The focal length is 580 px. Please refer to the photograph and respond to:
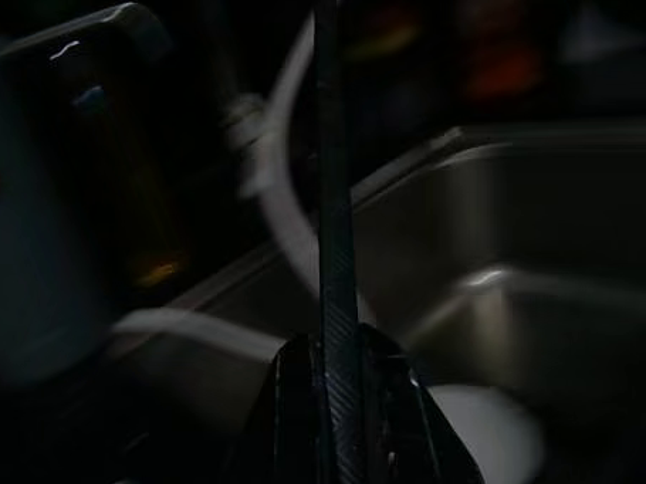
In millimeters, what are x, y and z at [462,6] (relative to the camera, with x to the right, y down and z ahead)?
(172, -291, 728)

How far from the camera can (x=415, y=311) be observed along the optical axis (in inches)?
26.51

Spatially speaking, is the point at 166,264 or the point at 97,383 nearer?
the point at 97,383

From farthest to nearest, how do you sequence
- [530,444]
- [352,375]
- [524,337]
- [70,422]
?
[524,337]
[530,444]
[70,422]
[352,375]

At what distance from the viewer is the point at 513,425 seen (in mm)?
502

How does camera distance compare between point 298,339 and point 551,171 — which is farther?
point 551,171

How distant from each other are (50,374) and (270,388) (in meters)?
0.408

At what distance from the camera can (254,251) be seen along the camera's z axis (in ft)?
1.855

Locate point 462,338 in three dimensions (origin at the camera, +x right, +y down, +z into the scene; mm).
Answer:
(157, 109, 648)

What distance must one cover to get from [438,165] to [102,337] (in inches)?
16.97

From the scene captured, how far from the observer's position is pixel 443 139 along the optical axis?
72.5 cm

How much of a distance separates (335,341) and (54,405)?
383 millimetres

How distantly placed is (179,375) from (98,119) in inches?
9.32

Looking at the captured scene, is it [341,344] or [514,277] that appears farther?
[514,277]

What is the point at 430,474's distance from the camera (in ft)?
0.225

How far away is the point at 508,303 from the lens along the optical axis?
675 millimetres

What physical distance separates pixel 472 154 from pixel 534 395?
293 millimetres

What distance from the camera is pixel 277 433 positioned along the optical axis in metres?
0.074

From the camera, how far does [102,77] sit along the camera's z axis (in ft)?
1.635

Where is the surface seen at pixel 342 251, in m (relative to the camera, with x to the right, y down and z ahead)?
(0.003, 0.002, 0.099)

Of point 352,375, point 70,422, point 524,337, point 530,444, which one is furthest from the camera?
point 524,337

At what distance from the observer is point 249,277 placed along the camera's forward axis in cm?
54.8

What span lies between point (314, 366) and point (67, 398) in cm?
38.0
